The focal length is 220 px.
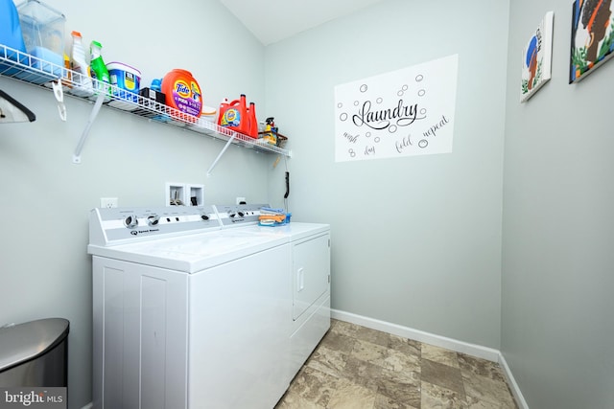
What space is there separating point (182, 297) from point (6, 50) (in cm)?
104

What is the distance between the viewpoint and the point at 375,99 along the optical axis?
78.2 inches

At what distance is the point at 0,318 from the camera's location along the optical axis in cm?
90

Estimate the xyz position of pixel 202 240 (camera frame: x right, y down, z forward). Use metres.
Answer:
(-0.57, 0.20, 1.22)

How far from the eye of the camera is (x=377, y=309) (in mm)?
2035

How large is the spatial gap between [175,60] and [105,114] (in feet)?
2.17

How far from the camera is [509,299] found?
4.78 feet

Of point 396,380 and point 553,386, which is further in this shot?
point 396,380

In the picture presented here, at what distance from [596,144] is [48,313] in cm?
233

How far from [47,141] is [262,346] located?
1.40 m

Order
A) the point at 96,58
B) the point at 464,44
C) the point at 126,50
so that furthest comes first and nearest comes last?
the point at 464,44 → the point at 126,50 → the point at 96,58

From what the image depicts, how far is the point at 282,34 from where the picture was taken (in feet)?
7.70

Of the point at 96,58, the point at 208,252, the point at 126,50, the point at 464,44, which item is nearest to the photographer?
the point at 208,252

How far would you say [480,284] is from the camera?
1668mm

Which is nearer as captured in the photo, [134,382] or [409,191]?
[134,382]

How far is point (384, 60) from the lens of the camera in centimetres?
195

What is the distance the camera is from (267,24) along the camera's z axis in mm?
2213

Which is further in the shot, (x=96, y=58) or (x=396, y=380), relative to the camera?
(x=396, y=380)

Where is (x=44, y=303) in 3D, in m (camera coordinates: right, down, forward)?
(-1.20, 0.45, 1.03)

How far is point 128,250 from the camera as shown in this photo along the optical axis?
0.97 m

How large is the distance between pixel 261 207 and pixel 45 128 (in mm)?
1398

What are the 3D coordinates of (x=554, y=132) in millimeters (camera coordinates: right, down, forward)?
(1128, -327, 1019)

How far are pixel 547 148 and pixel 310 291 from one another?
5.06ft
